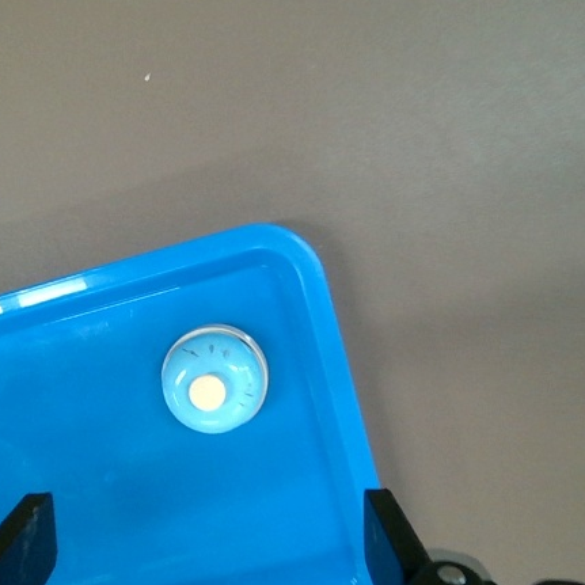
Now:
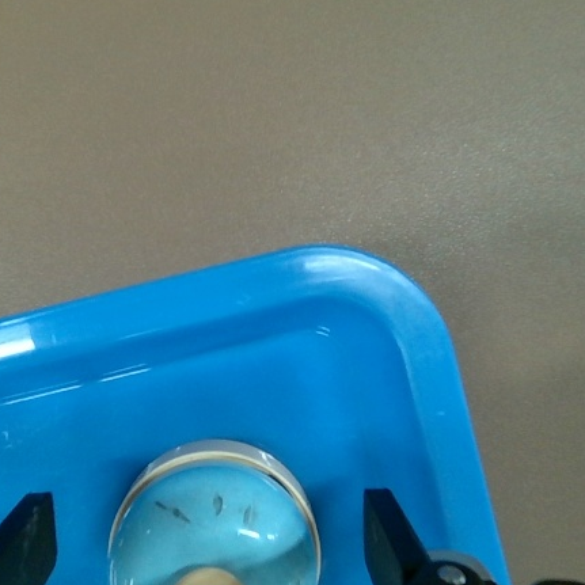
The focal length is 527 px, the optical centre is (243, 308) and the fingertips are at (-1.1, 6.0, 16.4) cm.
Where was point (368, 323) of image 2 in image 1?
[286, 264]
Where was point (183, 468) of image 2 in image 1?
[196, 335]
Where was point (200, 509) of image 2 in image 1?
[203, 351]
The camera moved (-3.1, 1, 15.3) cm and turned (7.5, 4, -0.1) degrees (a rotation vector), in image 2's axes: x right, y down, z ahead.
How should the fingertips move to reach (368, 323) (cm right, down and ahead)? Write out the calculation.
Match in image 1: (286, 264)
Lens distortion: small
Corrected for the turn = (286, 264) rotated by (-7.5, -4, 0.1) degrees = (249, 333)
Parallax in x = 249 - 368 = -119 px
Pixels from centre = 249 - 243 = 6 px
Depth = (focal length * move right - pixels from centre * move ahead) / parallax = (527 * (-3.1) - 6 * 15.3) / (-119) = (-1633.7 - 91.8) / (-119) = -1725.5 / (-119) = 14.5 cm
Right of the camera = (x - centre x) * depth / focal length = (368 - 243) * 14.5 / 527 = 3.4 cm
Down from the camera = (y - centre y) * depth / focal length = (323 - 308) * 14.5 / 527 = 0.4 cm
From the fingertips = (right, down, depth) - fingertips = (3.4, 0.4, 14.5) - (-1.1, 6.0, 16.4) = (4.5, -5.6, -1.9) cm
Would closing now pinch that exact spot? no
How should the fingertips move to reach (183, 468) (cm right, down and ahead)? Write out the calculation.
Match in image 1: (196, 335)
Lens distortion: small
Corrected for the turn = (196, 335) rotated by (-7.5, -4, 0.1) degrees = (157, 405)
Parallax in y = 405 - 468 = -63 px
Pixels from centre = 405 - 308 = 97 px
Depth = (focal length * move down - pixels from centre * move ahead) / parallax = (527 * 1 - 97 * 15.3) / (-63) = (527 - 1484.1) / (-63) = -957.1 / (-63) = 15.2 cm
Right of the camera = (x - centre x) * depth / focal length = (183 - 243) * 15.2 / 527 = -1.7 cm
Down from the camera = (y - centre y) * depth / focal length = (468 - 308) * 15.2 / 527 = 4.6 cm
From the fingertips = (right, down, depth) - fingertips = (-1.7, 4.6, 15.2) - (-1.1, 6.0, 16.4) = (-0.6, -1.4, -1.2) cm
Would closing now pinch that exact spot? maybe
